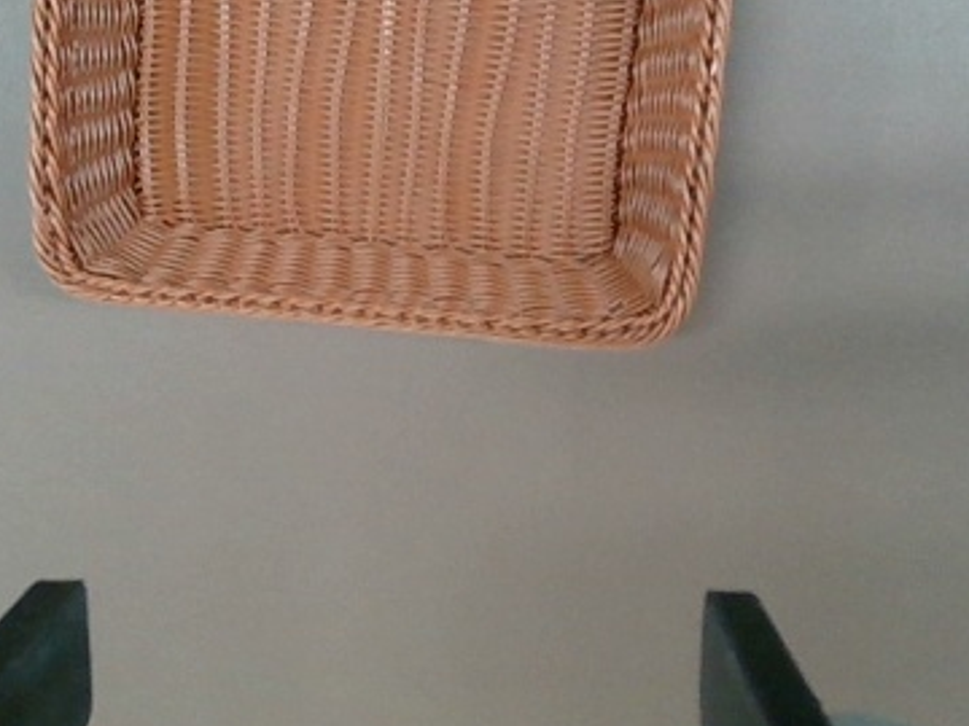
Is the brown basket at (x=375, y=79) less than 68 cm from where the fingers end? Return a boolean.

True

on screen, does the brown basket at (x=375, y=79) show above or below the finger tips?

Above

